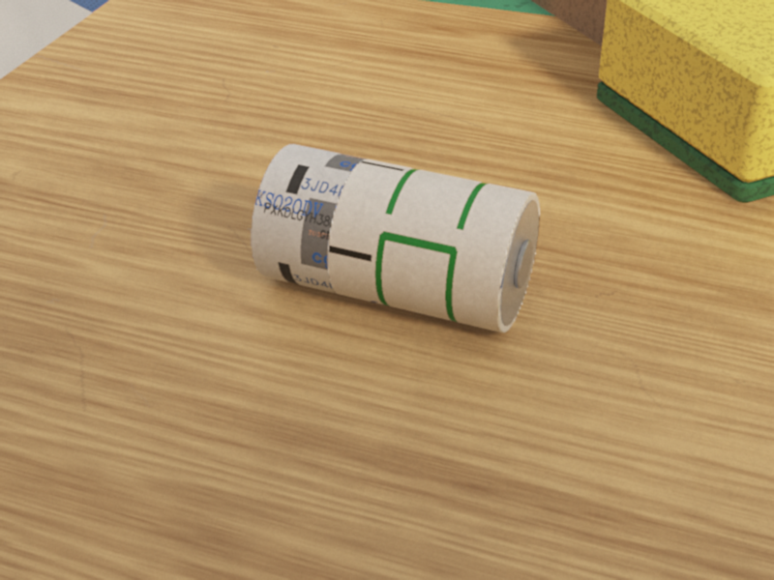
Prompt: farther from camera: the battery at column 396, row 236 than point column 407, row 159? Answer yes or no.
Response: no

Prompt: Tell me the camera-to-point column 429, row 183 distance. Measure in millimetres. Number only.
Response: 292

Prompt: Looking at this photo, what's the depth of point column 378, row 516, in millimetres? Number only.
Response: 252

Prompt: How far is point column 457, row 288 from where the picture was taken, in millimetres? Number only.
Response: 285

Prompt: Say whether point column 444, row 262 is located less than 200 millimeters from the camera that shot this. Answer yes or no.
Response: no

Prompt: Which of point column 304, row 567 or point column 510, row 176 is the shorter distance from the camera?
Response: point column 304, row 567

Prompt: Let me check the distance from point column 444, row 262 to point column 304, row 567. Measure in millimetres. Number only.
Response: 78

